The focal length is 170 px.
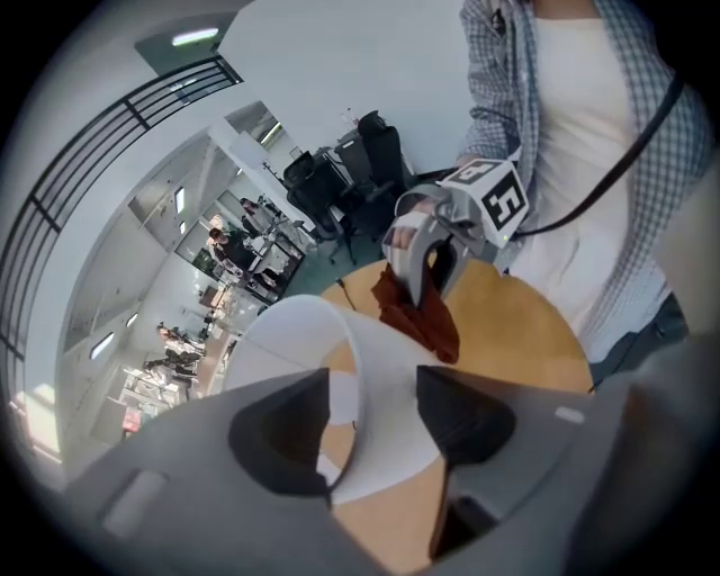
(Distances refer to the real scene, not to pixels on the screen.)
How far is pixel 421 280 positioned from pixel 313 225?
5.544 feet

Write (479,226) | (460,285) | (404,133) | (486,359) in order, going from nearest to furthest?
1. (479,226)
2. (486,359)
3. (460,285)
4. (404,133)

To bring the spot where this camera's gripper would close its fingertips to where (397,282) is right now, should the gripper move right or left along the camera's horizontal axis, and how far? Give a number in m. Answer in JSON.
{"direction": "right", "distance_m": 0.026}

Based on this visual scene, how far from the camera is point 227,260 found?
6.863 ft

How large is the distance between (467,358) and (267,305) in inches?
103.21

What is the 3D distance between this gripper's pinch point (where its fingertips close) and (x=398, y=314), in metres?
0.08

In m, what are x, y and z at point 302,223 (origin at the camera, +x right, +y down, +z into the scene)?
(-0.632, -0.624, 1.540)

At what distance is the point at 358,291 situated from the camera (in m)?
0.59

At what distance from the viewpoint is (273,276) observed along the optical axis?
256.9cm

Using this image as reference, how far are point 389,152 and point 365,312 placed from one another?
1.19 metres

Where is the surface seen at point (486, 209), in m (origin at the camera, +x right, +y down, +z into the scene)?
(0.112, -0.073, 0.132)

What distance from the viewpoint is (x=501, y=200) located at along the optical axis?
0.412ft

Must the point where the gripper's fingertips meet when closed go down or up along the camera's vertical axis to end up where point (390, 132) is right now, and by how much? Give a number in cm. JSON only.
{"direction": "up", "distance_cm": 108.8}

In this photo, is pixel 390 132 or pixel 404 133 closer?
pixel 390 132

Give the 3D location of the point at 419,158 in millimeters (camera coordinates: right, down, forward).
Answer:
(676, -1674, 1837)

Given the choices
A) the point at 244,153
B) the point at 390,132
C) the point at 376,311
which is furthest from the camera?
the point at 244,153

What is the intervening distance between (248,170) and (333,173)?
4.263 feet

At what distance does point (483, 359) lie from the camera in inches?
12.18

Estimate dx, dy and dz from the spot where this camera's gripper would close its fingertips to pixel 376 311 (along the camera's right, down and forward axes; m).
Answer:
(0.021, 0.020, 0.402)

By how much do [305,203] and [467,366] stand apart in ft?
4.77

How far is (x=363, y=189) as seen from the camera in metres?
1.52

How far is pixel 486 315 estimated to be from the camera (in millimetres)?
352

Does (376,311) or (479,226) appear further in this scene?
(376,311)

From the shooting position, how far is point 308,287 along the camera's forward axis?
2093 mm

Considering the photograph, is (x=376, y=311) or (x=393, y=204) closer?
(x=376, y=311)

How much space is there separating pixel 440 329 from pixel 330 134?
8.390 feet

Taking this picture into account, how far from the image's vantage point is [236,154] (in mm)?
1222
